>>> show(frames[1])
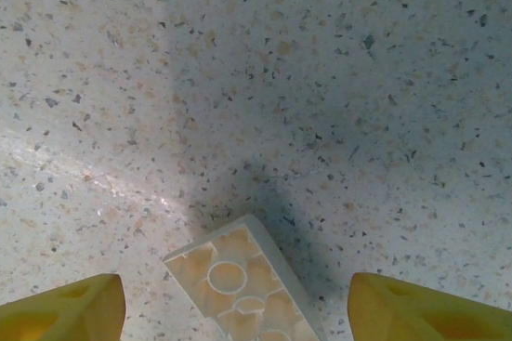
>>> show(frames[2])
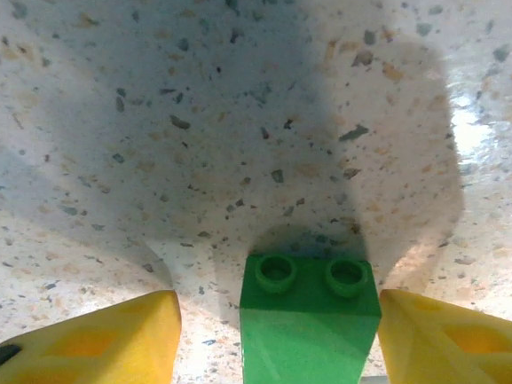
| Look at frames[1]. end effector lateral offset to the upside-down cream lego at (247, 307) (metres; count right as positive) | +0.005 |
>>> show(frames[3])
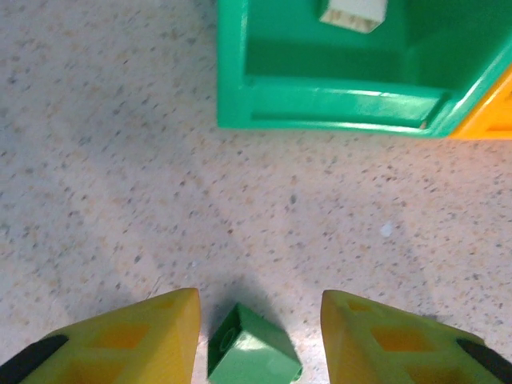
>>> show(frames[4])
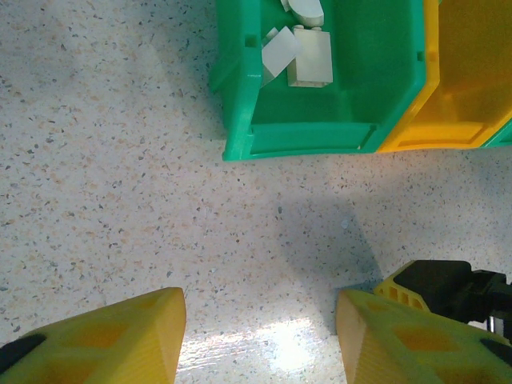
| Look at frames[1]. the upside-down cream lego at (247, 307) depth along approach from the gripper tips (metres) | 0.023 |
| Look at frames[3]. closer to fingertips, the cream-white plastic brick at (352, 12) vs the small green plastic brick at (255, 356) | small green plastic brick |
